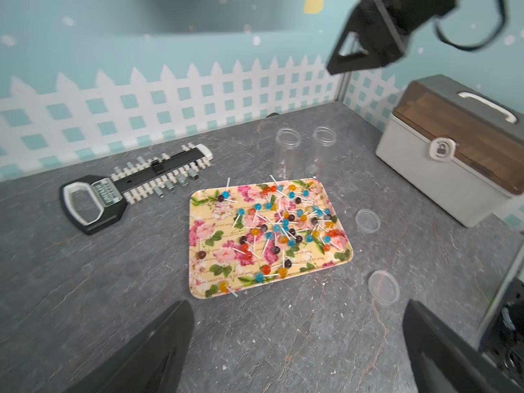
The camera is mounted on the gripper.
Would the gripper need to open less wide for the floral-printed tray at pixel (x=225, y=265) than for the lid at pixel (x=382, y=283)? no
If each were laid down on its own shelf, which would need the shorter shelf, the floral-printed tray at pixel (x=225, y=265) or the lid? the lid
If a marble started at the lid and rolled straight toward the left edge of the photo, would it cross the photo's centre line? yes
